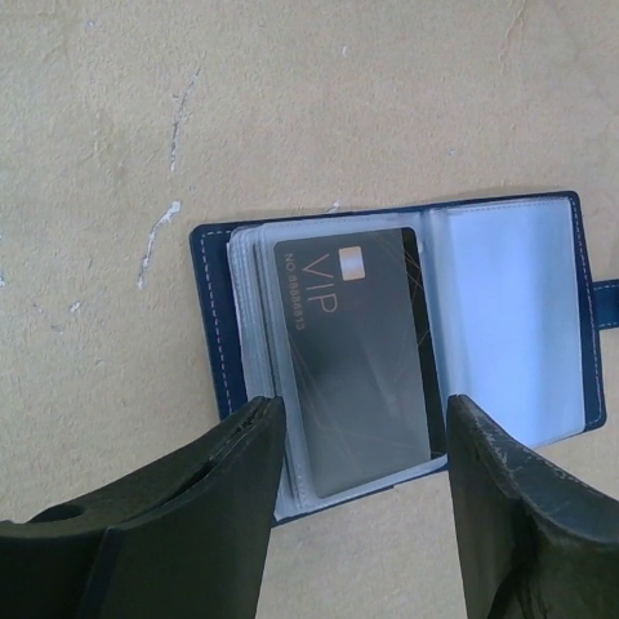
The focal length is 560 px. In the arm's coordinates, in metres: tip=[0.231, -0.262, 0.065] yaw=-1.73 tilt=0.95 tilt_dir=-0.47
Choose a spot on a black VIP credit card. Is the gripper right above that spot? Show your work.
Black VIP credit card: at (360, 355)
Spot straight below the gripper: (322, 396)
Gap right in the picture ≈ 0.014 m
Gap up in the picture ≈ 0.013 m
Picture right, in the arm's axes = (cos(yaw), sin(yaw)) = (cos(-1.73), sin(-1.73)) = (-0.159, -0.987)
Picture up, in the arm's axes = (-sin(yaw), cos(yaw)) = (0.987, -0.159)
Move = gap right × picture right + gap up × picture up = 0.014 × (-0.159, -0.987) + 0.013 × (0.987, -0.159) = (0.011, -0.016) m
Goal = tip + move = (0.231, -0.262) + (0.011, -0.016) = (0.242, -0.278) m
Distance to move = √(0.011² + (-0.016)²) = 0.019 m
Lined up (within 0.02 m)? 0.019 < 0.02, so yes
